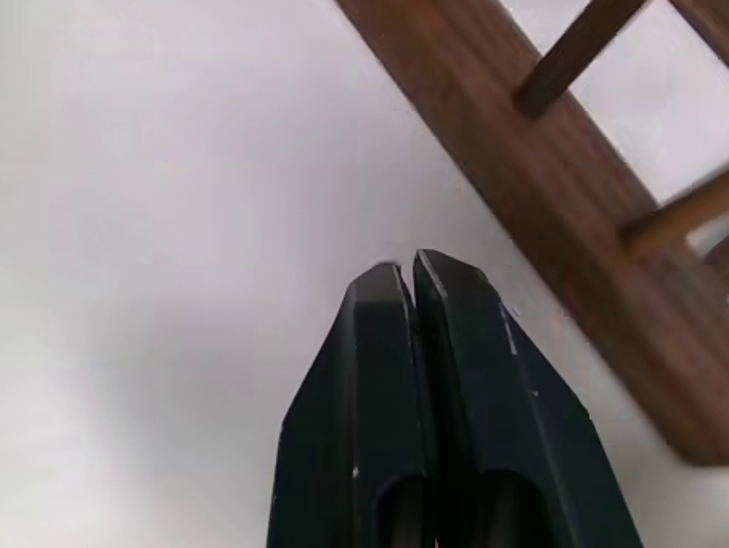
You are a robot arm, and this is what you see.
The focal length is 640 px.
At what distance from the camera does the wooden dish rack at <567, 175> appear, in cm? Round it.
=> Approximately 14 cm.
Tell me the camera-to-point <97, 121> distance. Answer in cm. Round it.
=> Somewhere near 13 cm.
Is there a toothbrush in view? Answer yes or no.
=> No
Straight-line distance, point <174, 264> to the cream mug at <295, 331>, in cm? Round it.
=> I can't see the cream mug here.
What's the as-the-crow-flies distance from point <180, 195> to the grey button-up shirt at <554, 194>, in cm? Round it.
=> I don't see any grey button-up shirt in this image.
